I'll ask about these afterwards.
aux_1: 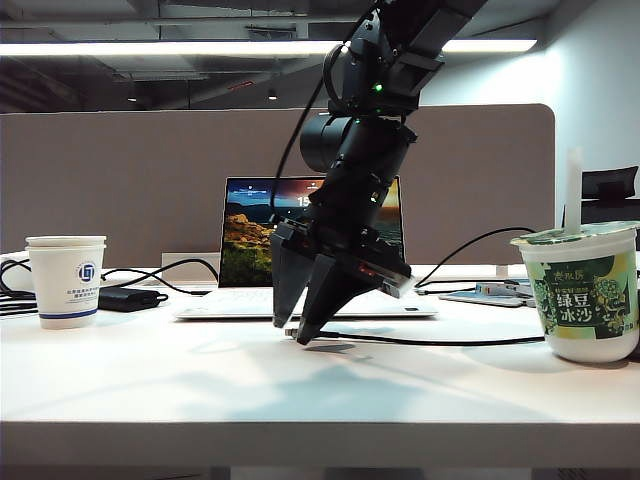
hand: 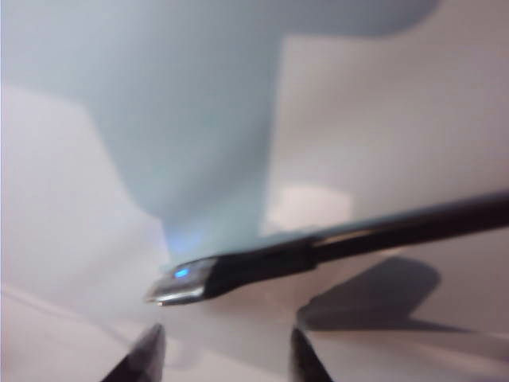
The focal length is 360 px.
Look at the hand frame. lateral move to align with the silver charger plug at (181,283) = left by 1.2 cm
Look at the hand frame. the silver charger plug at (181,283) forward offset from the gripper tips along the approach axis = 0.7 cm
